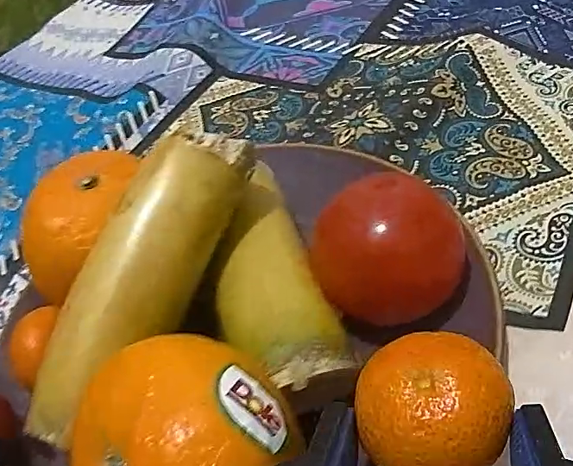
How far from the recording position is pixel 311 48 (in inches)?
13.33

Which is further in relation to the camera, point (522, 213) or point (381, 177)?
point (522, 213)

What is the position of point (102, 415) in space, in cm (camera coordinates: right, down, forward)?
(-4.4, 3.9, 11.2)

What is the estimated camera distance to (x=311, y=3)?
1.231 feet

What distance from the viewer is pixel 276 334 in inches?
5.77

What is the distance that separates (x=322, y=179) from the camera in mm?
224

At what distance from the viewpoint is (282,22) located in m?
0.365

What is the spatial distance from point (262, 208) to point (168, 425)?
0.324 ft

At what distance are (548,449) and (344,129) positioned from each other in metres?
0.200

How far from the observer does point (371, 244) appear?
0.153 metres

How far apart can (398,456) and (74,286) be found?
110mm

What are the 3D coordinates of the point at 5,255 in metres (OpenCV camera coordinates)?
(-0.150, 0.007, 0.255)

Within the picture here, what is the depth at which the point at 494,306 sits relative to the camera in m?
0.153

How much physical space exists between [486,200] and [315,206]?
0.073 meters

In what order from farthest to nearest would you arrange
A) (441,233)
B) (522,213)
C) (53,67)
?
1. (53,67)
2. (522,213)
3. (441,233)

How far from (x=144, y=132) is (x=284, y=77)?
91 mm

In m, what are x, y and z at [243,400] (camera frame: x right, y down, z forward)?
(-0.010, 0.034, 0.107)

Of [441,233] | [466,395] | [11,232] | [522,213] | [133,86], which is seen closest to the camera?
[466,395]

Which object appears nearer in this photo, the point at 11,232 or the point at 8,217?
the point at 11,232

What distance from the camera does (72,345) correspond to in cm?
14.7

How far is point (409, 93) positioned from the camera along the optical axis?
0.877 ft

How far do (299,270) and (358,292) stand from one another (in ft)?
0.069

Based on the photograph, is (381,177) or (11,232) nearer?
(381,177)
